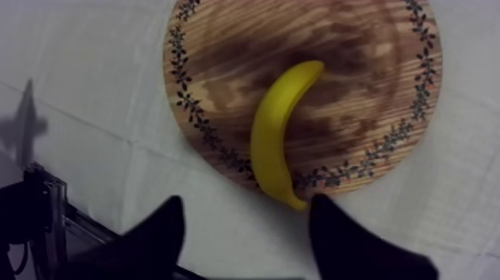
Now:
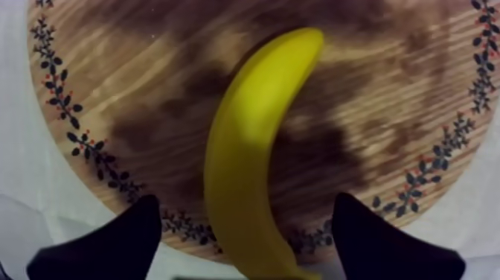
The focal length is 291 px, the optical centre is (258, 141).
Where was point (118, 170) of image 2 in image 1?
[203, 117]
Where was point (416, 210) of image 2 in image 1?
[371, 175]
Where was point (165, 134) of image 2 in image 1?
[236, 103]
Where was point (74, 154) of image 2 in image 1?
[177, 104]
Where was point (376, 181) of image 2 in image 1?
[346, 150]
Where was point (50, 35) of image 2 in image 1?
[181, 36]
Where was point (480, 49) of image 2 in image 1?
[419, 82]
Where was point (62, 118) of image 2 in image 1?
[177, 82]
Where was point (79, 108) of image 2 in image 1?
[190, 79]
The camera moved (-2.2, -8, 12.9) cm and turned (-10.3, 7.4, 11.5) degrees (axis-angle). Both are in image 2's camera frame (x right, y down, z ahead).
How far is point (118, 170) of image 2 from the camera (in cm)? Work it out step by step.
In image 1: (203, 117)
Lens distortion: too large to triangulate
Estimated depth ≈ 16.1 cm
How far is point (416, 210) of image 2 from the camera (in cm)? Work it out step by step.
In image 1: (371, 175)
Lens distortion: too large to triangulate
Estimated depth ≈ 16.1 cm
